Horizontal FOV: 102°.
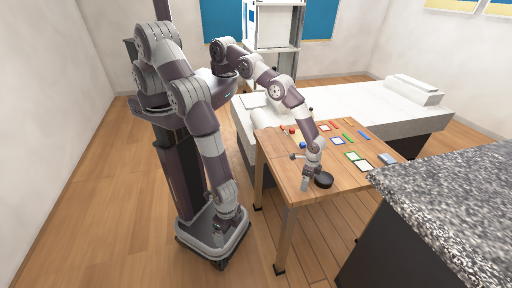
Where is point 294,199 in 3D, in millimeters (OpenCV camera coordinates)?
(172, 248, 937)

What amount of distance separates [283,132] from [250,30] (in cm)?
225.6

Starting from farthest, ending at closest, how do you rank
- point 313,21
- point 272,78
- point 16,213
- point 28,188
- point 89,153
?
point 313,21, point 89,153, point 28,188, point 16,213, point 272,78

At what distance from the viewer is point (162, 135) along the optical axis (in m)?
1.003

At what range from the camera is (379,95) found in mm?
2243

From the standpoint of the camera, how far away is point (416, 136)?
2.120m

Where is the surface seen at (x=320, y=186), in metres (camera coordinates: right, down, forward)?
(0.303, 0.200, 0.987)

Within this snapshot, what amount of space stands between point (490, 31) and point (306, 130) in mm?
3570

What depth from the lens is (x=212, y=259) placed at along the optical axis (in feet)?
4.373

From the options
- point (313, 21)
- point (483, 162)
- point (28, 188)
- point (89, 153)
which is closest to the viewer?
point (483, 162)

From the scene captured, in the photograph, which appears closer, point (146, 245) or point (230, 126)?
point (146, 245)

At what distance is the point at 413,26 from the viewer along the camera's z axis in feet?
11.576

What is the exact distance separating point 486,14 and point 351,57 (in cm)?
196.3

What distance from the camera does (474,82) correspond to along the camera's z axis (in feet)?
9.414

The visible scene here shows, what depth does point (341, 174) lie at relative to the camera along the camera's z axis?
3.504 ft

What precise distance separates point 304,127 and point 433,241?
0.533 metres

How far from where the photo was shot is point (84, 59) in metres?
2.718

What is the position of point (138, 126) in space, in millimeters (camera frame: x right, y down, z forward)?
(-1578, -235, 2819)

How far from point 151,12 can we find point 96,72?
1163 millimetres

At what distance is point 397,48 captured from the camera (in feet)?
12.663

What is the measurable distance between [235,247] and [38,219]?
61.56 inches

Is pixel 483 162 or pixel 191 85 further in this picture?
pixel 483 162

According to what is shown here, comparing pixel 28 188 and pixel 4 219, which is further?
pixel 28 188
